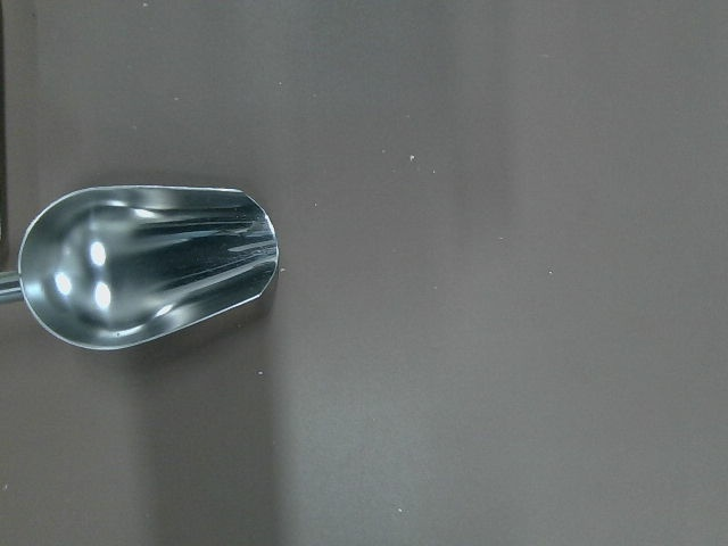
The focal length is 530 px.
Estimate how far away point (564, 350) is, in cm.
35.6
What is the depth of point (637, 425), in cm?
35.8
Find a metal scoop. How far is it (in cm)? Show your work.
Pixel: (147, 267)
Edge pixels: (139, 185), (139, 345)
Apparent size = 345 - 185 = 160 px
Physical size ≈ 9.9 cm
Depth = focal length * physical size / apparent size = 530 * 9.9 / 160 = 32.8 cm
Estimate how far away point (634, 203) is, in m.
0.352
